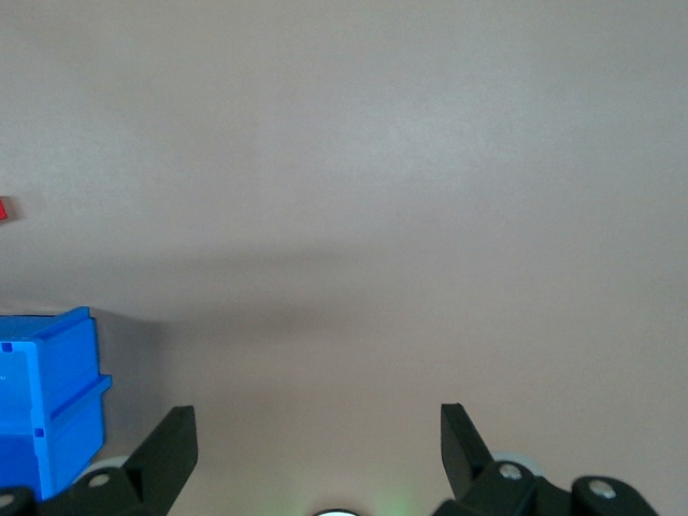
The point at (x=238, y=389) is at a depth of 68.3 cm.
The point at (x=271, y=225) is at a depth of 63.6 cm.
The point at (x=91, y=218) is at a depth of 64.3 cm.
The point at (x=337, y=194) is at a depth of 62.6 cm.
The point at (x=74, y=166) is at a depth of 63.1 cm.
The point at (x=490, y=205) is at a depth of 62.2 cm.
